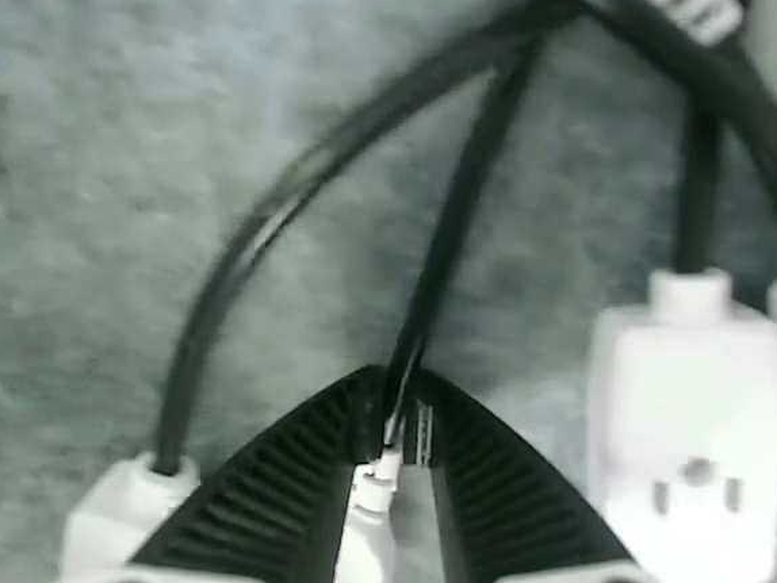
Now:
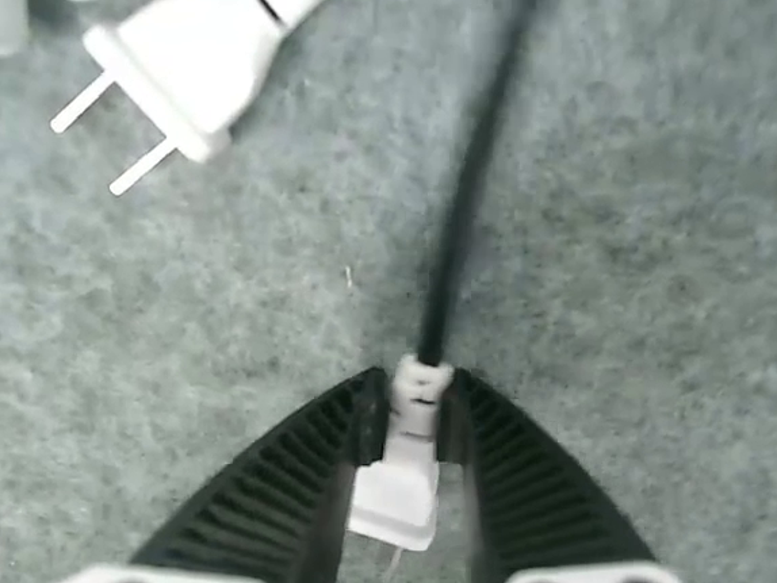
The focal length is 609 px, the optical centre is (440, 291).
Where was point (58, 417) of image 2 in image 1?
out of view
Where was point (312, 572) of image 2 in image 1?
on the gripper
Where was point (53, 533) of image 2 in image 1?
out of view
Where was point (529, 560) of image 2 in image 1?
on the gripper
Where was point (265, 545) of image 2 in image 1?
on the gripper
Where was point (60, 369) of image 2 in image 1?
out of view
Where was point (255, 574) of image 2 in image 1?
on the gripper
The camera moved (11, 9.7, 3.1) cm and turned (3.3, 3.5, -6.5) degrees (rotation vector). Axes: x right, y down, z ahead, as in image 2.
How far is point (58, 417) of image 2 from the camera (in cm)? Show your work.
In image 1: out of view, so can't triangulate
Estimated depth ≈ 12.7 cm
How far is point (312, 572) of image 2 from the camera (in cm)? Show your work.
In image 1: it moves with the camera, so can't triangulate
Estimated depth ≈ 8.4 cm
